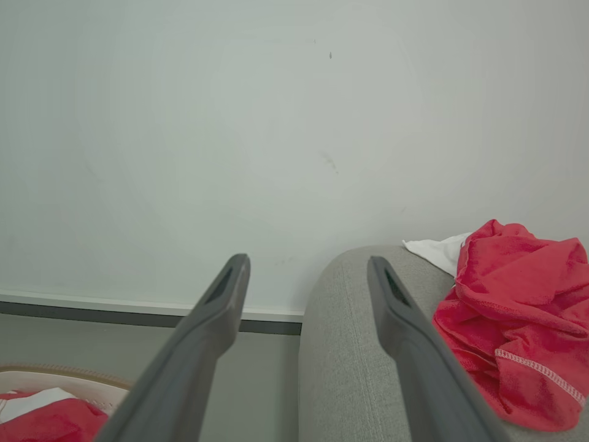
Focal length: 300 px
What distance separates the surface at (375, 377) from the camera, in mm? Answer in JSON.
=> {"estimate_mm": 257}
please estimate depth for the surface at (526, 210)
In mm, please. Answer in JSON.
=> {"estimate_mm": 572}
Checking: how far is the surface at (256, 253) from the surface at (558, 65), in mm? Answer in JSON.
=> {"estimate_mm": 632}
